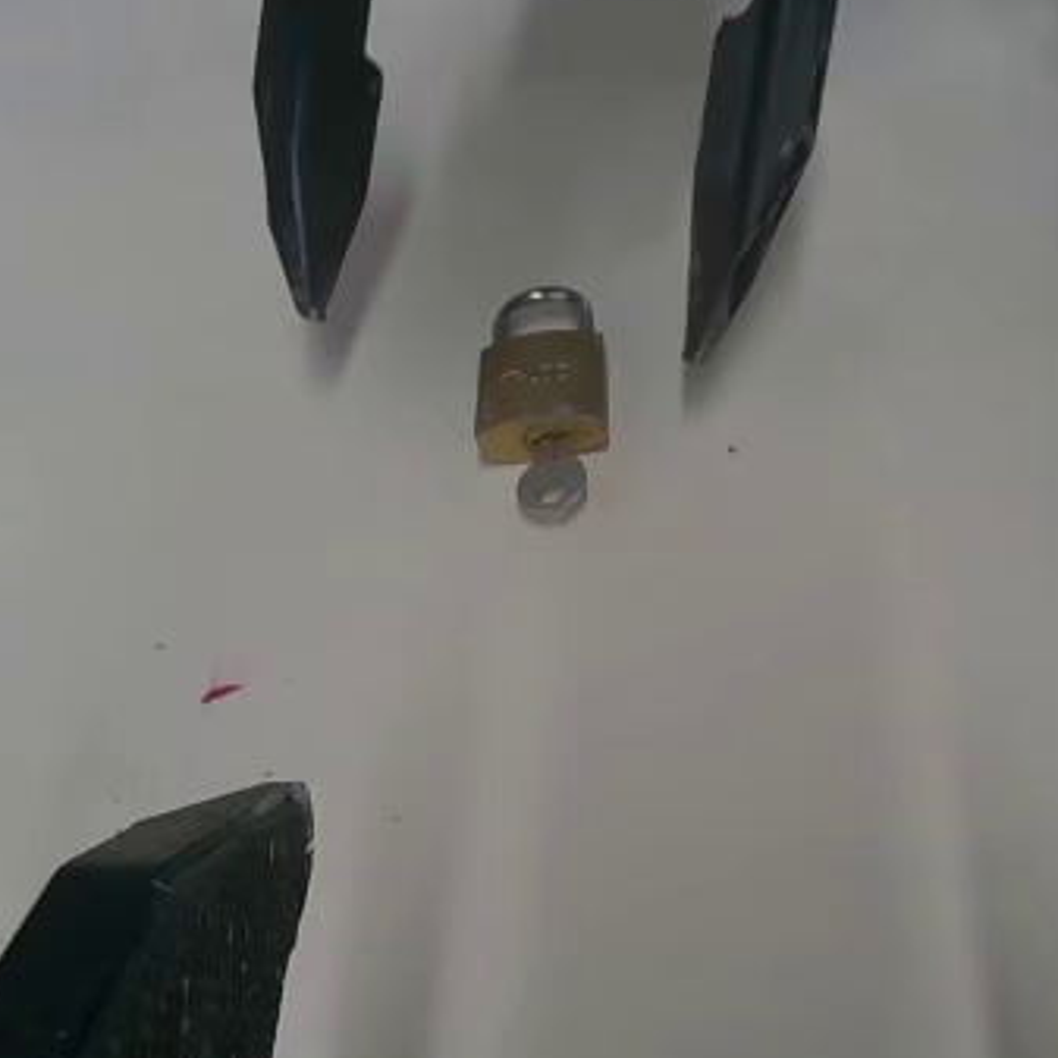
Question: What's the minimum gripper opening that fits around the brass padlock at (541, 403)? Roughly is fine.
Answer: 0.02 m

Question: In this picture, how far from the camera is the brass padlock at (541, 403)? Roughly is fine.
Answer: 0.22 m

